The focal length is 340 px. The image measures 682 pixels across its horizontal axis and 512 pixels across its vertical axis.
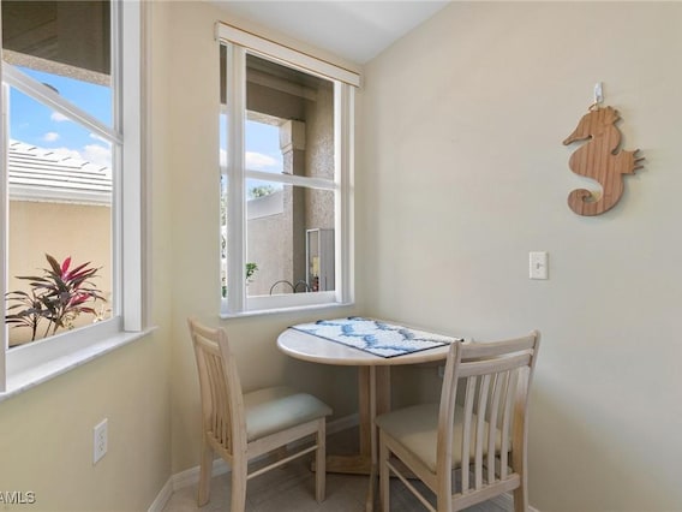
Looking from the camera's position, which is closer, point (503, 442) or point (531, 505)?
point (503, 442)

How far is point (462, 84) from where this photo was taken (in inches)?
75.9

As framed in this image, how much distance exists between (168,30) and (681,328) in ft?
8.76

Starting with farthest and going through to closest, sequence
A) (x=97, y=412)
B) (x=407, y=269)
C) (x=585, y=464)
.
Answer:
(x=407, y=269), (x=585, y=464), (x=97, y=412)

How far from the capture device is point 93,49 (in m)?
1.39

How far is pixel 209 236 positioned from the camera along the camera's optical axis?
1939 millimetres

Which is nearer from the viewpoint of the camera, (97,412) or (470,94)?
(97,412)

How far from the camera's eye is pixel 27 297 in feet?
3.32

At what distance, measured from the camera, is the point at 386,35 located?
2286mm

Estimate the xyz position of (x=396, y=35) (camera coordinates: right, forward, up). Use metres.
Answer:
(0.37, 2.29, 1.48)

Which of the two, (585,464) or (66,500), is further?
(585,464)

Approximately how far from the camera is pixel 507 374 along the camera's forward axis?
1.24m

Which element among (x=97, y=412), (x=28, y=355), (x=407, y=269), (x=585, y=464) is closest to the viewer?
(x=28, y=355)

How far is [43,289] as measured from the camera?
1079mm

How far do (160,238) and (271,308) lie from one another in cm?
84

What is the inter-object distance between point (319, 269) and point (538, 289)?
143 cm

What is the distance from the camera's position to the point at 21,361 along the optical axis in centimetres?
94

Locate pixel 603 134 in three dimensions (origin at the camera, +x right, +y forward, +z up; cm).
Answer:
(105, 137, 49)

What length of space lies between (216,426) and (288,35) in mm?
2356

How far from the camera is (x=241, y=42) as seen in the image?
204 centimetres

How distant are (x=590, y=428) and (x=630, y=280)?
64cm

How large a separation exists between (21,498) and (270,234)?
167cm

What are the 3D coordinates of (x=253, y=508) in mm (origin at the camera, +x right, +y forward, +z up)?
(-431, 1665, -1247)
